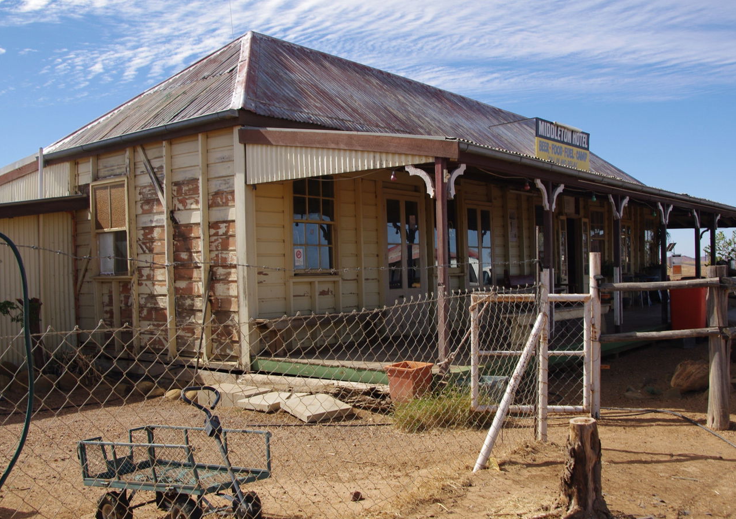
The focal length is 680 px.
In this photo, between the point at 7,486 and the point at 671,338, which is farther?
the point at 671,338

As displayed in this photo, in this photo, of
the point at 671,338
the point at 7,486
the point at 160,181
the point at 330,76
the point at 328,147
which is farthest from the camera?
the point at 330,76

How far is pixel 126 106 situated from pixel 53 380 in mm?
6085

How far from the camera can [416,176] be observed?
12.4m

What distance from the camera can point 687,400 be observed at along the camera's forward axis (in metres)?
8.28

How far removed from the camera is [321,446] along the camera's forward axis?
6.80 metres

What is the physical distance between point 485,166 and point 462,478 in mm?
5113

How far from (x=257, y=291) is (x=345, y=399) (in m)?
2.21

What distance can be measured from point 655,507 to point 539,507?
765mm

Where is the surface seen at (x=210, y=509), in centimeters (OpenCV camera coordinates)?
(-100, 158, 425)

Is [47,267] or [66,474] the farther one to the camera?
[47,267]

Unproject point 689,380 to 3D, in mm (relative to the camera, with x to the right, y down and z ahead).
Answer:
(3948, 1484, 8423)

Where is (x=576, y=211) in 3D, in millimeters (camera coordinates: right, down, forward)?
(5495, -1267, 18122)

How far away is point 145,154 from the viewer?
35.6ft

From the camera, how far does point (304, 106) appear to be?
11025 millimetres

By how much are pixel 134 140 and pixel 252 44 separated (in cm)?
316

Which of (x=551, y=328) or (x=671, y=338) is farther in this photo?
(x=551, y=328)

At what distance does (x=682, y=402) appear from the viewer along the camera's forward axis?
8.19m

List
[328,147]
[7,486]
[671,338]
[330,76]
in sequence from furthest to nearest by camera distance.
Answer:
[330,76] > [328,147] > [671,338] > [7,486]

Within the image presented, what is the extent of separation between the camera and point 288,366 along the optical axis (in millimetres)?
8951

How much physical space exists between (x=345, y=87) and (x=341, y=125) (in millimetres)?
2693

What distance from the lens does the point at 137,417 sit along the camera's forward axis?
8059mm

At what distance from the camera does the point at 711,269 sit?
6.82 metres
